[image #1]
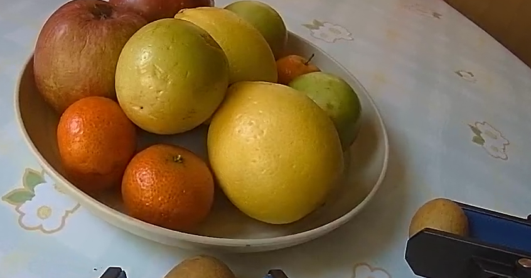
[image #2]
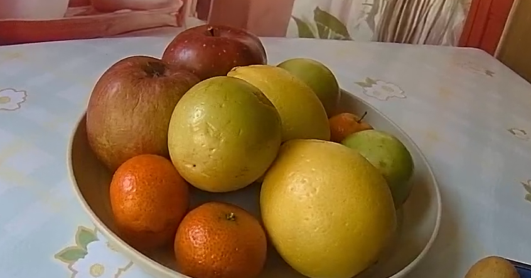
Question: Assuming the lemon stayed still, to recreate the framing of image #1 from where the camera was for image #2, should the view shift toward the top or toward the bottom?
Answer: toward the bottom

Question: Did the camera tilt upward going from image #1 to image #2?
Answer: yes

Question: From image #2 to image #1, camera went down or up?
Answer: down

